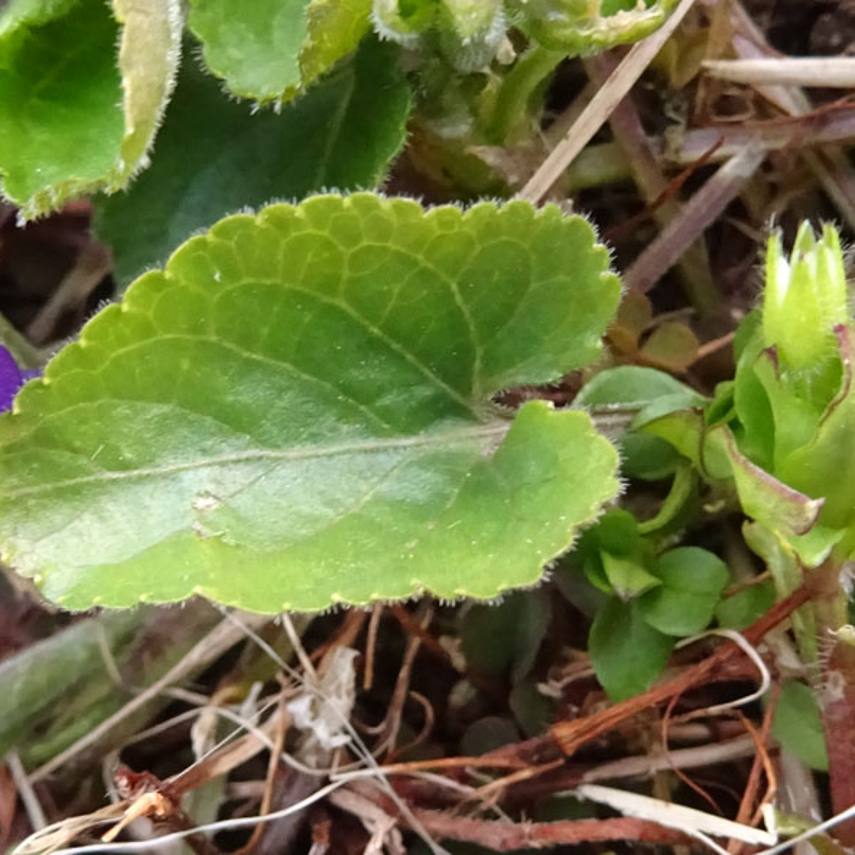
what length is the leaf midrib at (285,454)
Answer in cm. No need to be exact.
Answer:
3
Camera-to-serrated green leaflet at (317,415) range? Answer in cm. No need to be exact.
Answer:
11
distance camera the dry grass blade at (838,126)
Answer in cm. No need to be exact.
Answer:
13
